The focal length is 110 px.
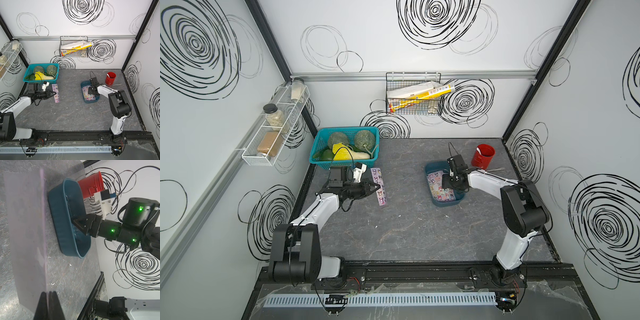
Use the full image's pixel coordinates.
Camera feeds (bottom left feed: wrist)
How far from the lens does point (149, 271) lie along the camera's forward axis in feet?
2.640

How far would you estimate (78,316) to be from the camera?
455 millimetres

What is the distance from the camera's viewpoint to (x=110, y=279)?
88.6 cm

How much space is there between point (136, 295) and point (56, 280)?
684mm

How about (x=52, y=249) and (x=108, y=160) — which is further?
(x=108, y=160)

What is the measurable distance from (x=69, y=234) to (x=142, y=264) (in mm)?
625

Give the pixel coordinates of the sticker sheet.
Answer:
(38,230)

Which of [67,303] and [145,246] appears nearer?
[145,246]

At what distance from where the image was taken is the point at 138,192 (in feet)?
2.476

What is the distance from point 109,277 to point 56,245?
63.2cm

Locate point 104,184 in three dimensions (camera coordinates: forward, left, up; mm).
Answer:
(803, -149, 353)

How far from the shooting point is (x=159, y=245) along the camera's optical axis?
0.347 m

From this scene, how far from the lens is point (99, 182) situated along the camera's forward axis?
53.6 centimetres

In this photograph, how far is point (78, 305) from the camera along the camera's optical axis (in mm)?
464

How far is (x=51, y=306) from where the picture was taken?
7.3cm

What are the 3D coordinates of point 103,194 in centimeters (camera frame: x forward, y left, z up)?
(38.7, -6.8, 13.8)

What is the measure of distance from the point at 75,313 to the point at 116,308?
0.638ft

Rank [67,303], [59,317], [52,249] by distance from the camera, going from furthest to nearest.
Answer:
1. [67,303]
2. [52,249]
3. [59,317]
